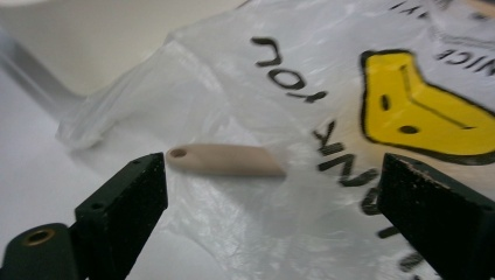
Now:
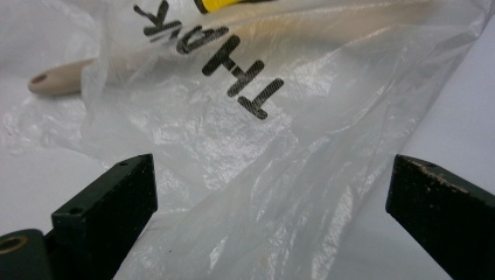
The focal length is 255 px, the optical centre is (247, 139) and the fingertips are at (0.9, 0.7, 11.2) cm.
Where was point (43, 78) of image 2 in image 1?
[183, 155]
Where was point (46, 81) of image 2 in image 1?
[184, 158]
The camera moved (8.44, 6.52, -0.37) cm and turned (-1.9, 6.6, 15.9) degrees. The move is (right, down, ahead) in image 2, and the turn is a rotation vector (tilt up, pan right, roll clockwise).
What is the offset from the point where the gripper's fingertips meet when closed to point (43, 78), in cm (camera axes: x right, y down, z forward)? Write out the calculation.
Match in image 1: (183, 155)
Lens distortion: small
Corrected for the turn = (183, 155) rotated by (1.9, -6.6, -15.9) degrees = (157, 169)
Disparity in x = 157 - 43 = 114 px
Pixels from centre = 157 - 247 = -90 px
Depth = (focal length * move right - pixels from centre * move ahead) / disparity = (255 * 8.44 - (-90) * (-0.37)) / 114 = (2152.2 - 33.3) / 114 = 2118.9 / 114 = 18.6 cm
Right of the camera = (x - centre x) * depth / focal length = (43 - 247) * 18.6 / 255 = -14.9 cm
Down from the camera = (y - centre y) * depth / focal length = (78 - 139) * 18.6 / 255 = -4.4 cm
Offset = (right, down, depth) - fingertips = (-14.9, -4.4, 18.6) - (0.9, 0.7, 11.2) = (-15.8, -5.1, 7.4) cm
If I closed now, would that point be between the fingertips? no
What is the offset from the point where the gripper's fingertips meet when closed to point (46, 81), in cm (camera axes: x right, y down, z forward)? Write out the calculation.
Match in image 1: (184, 158)
Lens distortion: small
Corrected for the turn = (184, 158) rotated by (1.9, -6.6, -15.9) degrees = (159, 171)
Disparity in x = 159 - 46 = 113 px
Pixels from centre = 159 - 247 = -88 px
Depth = (focal length * move right - pixels from centre * move ahead) / disparity = (255 * 8.44 - (-88) * (-0.37)) / 113 = (2152.2 - 32.56) / 113 = 2119.64 / 113 = 18.8 cm
Right of the camera ≈ -15.0 cm
Down from the camera ≈ -4.4 cm
Offset = (right, down, depth) - fingertips = (-15.0, -4.4, 18.8) - (0.9, 0.7, 11.2) = (-15.9, -5.1, 7.6) cm
If I closed now, would that point be between the fingertips? no
